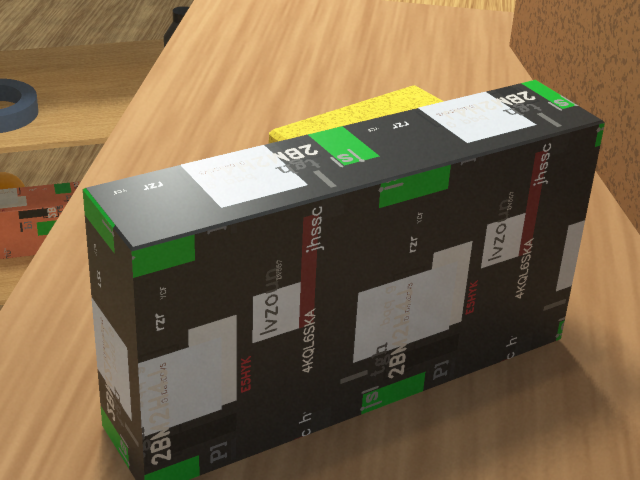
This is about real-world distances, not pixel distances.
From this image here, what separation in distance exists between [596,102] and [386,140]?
0.211 m

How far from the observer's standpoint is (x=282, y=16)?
0.685 meters

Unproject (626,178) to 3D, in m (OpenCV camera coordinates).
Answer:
(0.137, -0.028, 0.507)

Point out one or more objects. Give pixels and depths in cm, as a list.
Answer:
- box (332, 273): 34.7 cm

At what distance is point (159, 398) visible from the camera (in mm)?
335

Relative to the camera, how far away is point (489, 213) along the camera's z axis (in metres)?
0.371

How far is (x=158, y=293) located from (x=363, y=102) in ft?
0.804

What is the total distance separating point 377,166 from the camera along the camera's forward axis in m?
0.346

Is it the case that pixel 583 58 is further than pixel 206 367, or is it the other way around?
pixel 583 58

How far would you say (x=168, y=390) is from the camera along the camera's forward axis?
13.21 inches

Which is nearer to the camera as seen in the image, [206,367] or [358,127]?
[206,367]

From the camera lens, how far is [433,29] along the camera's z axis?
67.8 cm

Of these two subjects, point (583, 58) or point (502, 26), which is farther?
point (502, 26)

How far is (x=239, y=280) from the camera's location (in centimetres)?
32.8

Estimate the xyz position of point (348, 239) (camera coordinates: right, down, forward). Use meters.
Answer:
(0.009, 0.000, 0.343)

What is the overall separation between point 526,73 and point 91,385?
33.8cm

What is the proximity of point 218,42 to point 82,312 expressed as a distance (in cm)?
26.1

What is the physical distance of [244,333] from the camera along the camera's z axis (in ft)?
1.116
